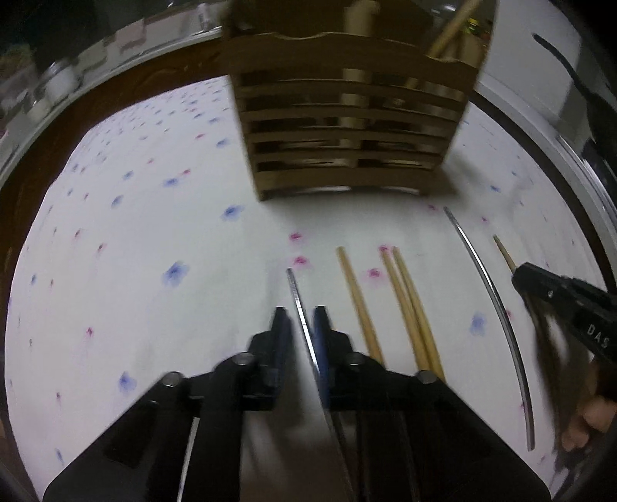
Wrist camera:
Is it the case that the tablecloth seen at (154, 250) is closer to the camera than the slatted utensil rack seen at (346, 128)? no
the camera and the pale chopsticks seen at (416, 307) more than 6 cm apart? yes
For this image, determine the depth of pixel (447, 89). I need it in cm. 9.3 cm
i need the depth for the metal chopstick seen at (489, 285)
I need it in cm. 13.2 cm
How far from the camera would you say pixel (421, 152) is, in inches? 5.5 in
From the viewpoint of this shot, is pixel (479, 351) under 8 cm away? no
